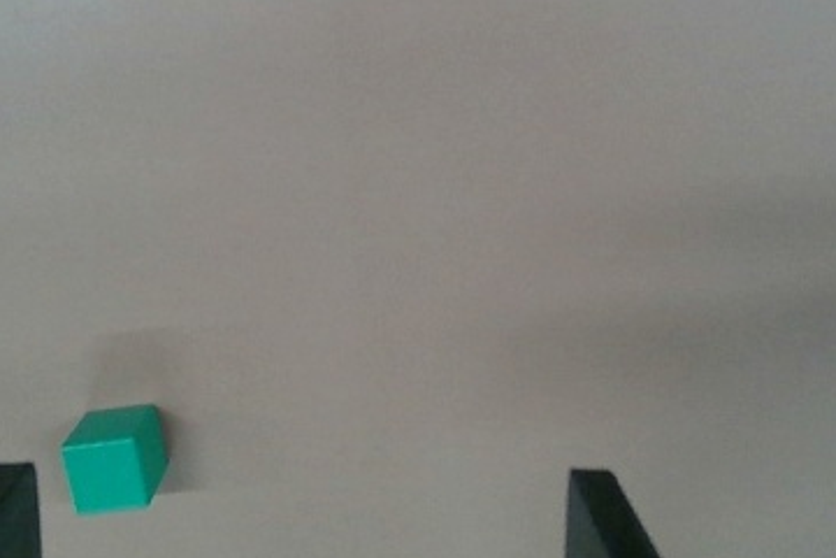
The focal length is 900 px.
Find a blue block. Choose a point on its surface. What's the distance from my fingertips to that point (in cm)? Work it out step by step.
Where the fingertips would meet: at (313, 491), depth ≈ 16.4 cm
Blue block: at (117, 445), depth ≈ 56.4 cm
Ahead = object depth - fingertip depth = 56.4 - 16.4 = 40.0 cm
Right of the fingertips ≈ -15.0 cm
Down from the fingertips ≈ 11.7 cm
Straight-line distance = √(ahead² + right² + down²) = √(40.0² + (-15.0)² + 11.7²) = 44.3 cm
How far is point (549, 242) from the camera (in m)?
0.581
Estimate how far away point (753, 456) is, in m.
0.604
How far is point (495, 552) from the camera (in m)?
0.623
